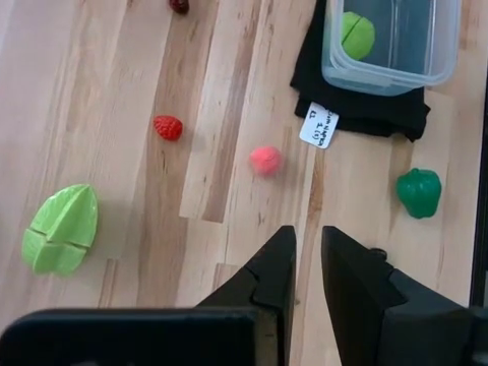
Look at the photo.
Does nudging the pink ball on its left side, as the camera sees it, move it farther or closer, relative to the green pepper at (418, 183)?
=> Closer
Which horizontal direction in the image must a gripper holding the green pepper at (418, 183) go to deliver it to the red berry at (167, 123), right or left?
=> Left
If you scatter-plot the objects' pixel coordinates on matplotlib's default y-up axes without inverting them, which of the red berry or the green pepper at (418, 183) is plotted lower?
=> The red berry
In image coordinates where x increases rightward, what sign, negative or positive, does the horizontal displacement from the red berry to the pink ball have?
=> Positive
Which direction, right or left, would a camera pan that heads toward the white tag at (318, 127)?
=> Right
If a horizontal line sweeps up the photo from its bottom edge, which would it touch first, the green pepper at (418, 183) or the red berry?
=> The green pepper
